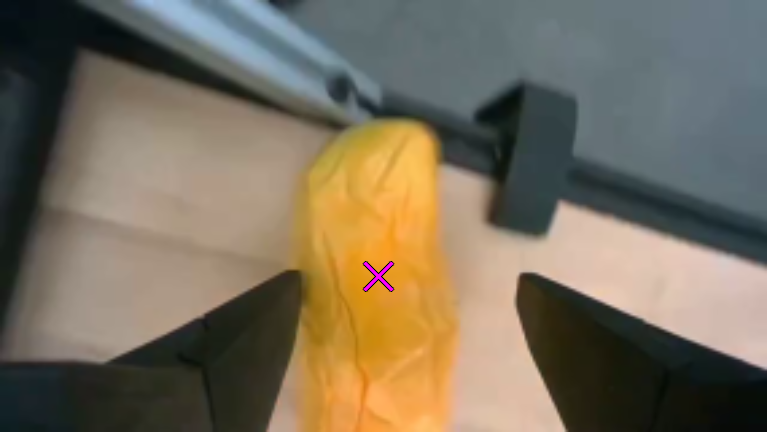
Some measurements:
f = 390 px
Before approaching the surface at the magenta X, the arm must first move 11 millimeters left and 3 millimeters up.
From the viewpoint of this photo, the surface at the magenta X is 108 millimeters away.
